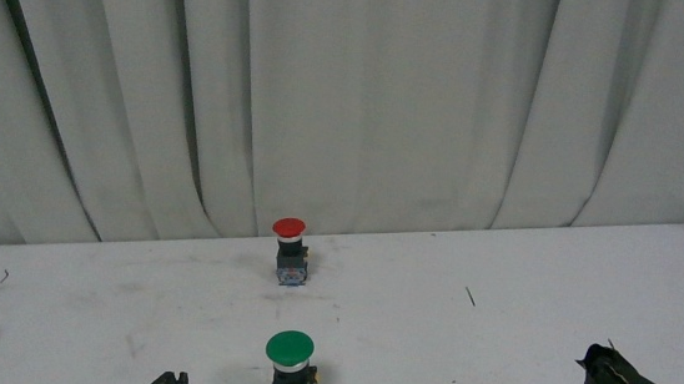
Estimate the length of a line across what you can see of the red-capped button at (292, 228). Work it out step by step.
Actual span ~ 3.8 cm
Edges: (272, 228), (305, 228)
Span in the image = 305 - 272 = 33 px
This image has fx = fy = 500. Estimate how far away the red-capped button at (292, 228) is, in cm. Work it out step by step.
Depth = focal length * actual span / span in the image = 500 * 3.8 / 33 = 57.6 cm
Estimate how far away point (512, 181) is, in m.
0.654
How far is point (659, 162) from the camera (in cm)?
64.3
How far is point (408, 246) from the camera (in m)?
0.680
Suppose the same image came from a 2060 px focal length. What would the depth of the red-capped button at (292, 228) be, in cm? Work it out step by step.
Depth = focal length * actual span / span in the image = 2060 * 3.8 / 33 = 237.2 cm
